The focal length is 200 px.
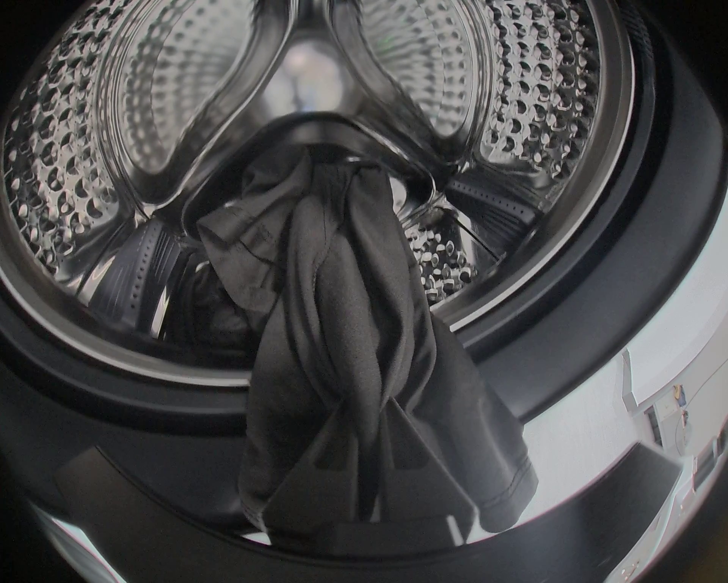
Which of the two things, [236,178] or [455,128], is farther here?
[455,128]

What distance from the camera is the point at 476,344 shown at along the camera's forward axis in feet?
0.39

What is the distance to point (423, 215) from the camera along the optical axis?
0.33m

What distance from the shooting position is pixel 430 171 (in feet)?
0.90

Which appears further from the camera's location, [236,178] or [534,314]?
[236,178]

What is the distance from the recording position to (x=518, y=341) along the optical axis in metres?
0.11

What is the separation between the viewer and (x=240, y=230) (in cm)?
9.6

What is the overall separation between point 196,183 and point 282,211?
17.7cm

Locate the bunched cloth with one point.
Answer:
(358, 326)

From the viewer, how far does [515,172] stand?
201 millimetres

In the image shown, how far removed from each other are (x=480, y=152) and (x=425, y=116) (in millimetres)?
111

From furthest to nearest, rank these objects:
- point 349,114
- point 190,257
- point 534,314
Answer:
point 190,257 > point 349,114 > point 534,314

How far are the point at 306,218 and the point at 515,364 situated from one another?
15.4 centimetres

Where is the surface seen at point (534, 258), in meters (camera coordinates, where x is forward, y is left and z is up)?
(0.109, -0.119, 0.023)

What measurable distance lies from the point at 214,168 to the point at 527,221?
0.34 metres

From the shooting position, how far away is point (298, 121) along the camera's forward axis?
0.512 feet

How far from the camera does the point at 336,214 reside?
0.11 metres

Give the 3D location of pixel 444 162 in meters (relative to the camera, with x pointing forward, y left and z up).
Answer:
(0.266, -0.131, 0.205)
